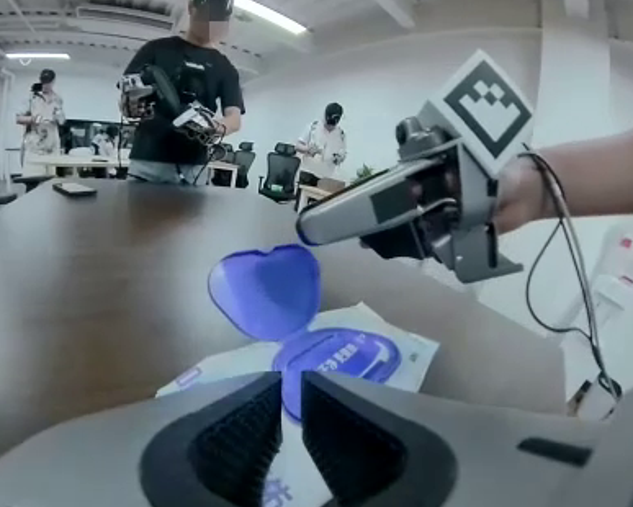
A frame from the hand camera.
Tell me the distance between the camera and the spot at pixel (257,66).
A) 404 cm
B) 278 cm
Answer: A)
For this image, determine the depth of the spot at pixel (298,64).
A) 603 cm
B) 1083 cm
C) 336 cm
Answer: C)
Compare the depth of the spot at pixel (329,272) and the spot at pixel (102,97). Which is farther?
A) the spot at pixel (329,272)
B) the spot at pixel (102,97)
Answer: B)
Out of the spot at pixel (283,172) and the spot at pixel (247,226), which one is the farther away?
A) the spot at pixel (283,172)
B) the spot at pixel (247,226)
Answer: A)
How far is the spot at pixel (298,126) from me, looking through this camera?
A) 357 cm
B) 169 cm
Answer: A)
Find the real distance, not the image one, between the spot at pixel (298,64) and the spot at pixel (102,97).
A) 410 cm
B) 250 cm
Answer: A)
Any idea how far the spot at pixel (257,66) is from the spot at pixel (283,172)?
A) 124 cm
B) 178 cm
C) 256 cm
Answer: C)
